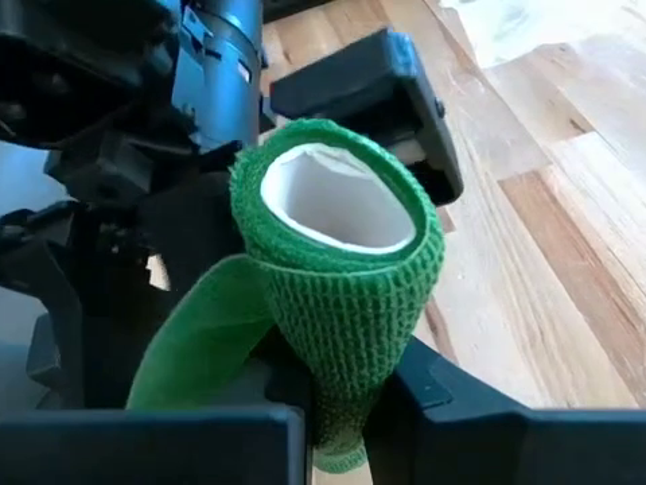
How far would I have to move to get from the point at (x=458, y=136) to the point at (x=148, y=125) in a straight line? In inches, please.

12 in.

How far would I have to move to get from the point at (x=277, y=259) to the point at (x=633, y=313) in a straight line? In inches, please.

11 in.

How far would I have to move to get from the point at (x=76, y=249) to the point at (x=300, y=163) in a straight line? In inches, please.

4 in.

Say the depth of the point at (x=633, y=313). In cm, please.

26 cm.

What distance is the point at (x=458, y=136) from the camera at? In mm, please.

372 mm.

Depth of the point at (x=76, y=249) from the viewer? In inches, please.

5 in.

